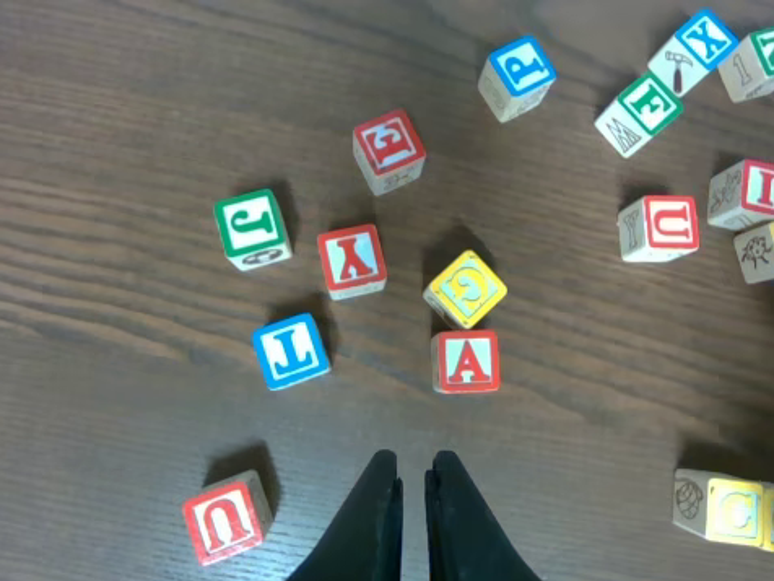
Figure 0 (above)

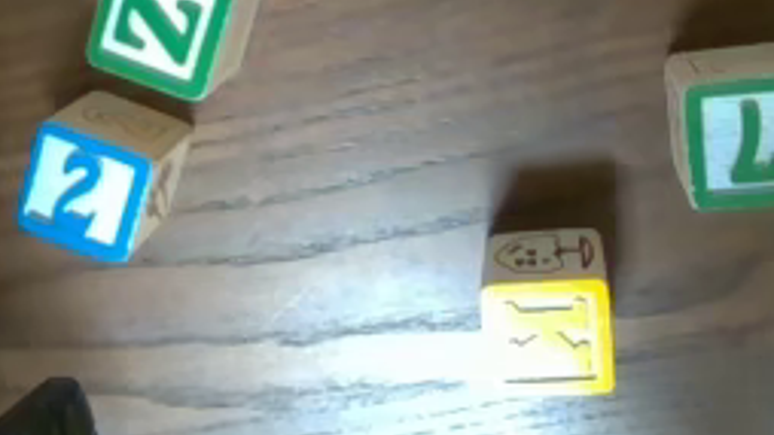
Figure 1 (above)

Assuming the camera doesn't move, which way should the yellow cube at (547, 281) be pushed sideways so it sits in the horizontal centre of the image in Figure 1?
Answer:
left
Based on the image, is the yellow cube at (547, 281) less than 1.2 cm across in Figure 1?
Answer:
no
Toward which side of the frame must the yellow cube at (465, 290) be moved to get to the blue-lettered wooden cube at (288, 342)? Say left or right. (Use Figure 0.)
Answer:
left
